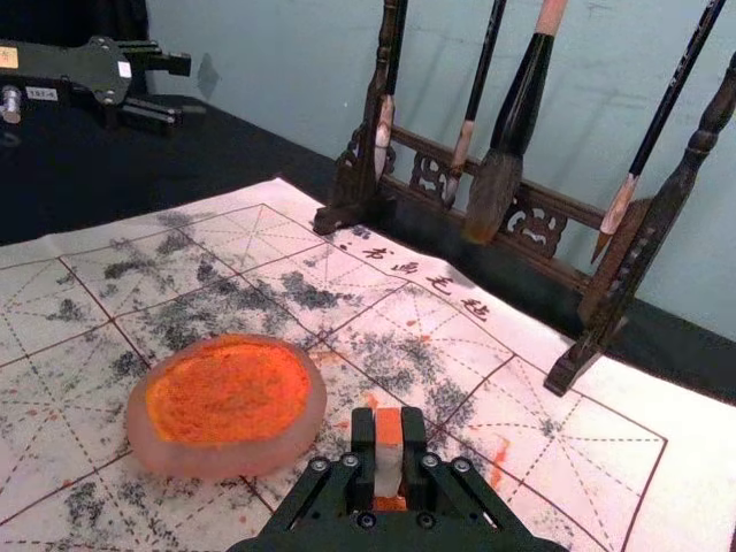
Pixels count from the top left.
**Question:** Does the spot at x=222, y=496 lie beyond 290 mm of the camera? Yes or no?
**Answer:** No

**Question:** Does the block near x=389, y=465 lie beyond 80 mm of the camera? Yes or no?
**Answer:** Yes

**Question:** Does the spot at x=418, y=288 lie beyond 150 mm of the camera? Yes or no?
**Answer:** Yes

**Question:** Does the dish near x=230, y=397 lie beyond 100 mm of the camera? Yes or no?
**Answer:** Yes

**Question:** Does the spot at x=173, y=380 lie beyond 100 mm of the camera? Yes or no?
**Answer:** Yes

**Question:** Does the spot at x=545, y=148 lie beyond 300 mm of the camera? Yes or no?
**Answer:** Yes

